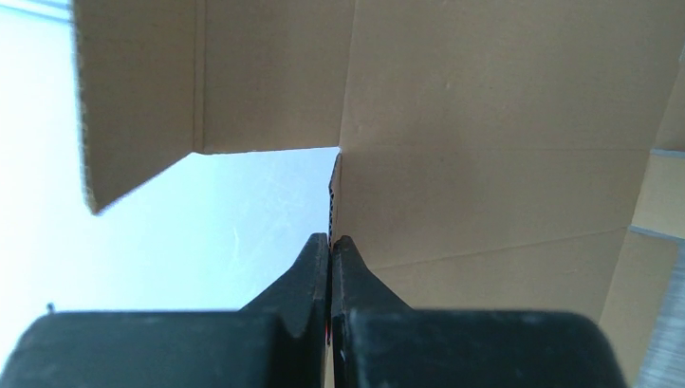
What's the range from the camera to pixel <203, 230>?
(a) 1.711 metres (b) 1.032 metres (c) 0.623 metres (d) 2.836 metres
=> (c)
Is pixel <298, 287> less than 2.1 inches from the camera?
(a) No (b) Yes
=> (a)
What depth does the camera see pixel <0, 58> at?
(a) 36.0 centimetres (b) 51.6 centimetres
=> (b)
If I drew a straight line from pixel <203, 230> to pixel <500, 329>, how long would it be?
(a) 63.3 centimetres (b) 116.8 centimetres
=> (a)
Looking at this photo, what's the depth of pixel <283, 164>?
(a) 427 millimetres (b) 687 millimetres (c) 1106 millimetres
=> (b)
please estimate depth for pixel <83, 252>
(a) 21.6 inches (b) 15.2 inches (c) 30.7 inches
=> (a)
